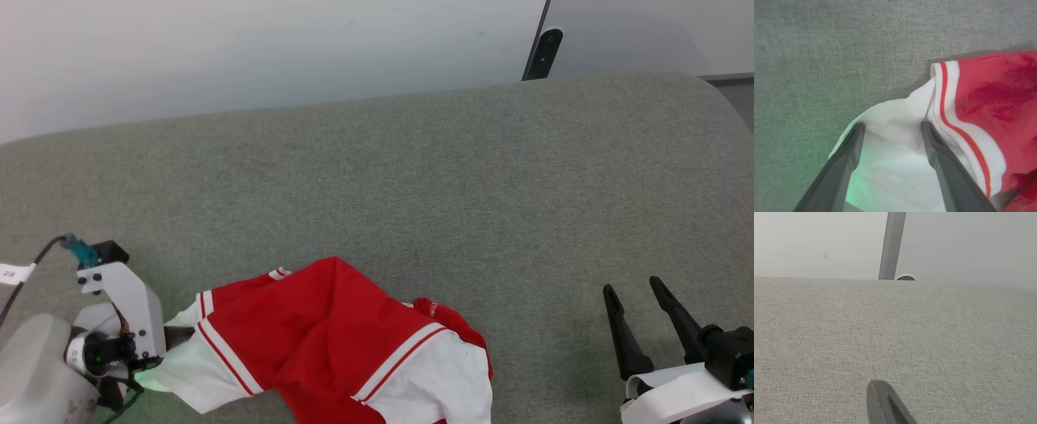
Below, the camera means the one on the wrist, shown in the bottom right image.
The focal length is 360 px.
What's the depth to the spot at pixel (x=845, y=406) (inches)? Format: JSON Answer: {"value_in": 10.3}
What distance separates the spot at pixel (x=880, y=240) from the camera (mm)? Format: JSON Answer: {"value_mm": 648}
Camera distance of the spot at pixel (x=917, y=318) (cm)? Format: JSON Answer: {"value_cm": 38.8}
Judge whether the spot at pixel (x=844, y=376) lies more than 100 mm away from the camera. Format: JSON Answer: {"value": true}
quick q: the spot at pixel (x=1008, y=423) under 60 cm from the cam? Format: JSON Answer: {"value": true}
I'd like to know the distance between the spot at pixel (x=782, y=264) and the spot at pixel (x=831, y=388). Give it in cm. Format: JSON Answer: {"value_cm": 41.7}
